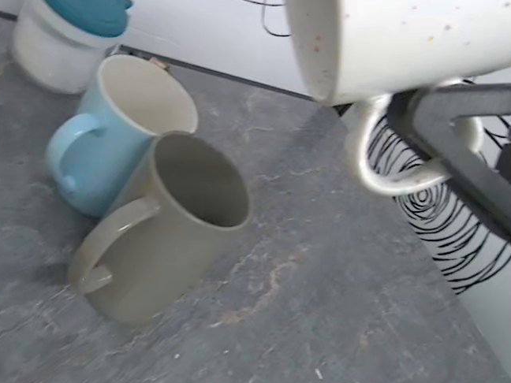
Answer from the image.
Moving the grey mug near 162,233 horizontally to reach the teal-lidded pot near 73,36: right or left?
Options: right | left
left
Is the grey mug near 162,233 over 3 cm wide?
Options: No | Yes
Yes
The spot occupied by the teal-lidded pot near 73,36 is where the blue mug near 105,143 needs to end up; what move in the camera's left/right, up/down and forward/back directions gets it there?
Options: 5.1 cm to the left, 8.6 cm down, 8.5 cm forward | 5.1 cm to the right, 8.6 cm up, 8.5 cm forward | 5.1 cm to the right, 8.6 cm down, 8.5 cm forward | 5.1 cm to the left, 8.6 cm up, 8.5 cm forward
5.1 cm to the left, 8.6 cm up, 8.5 cm forward
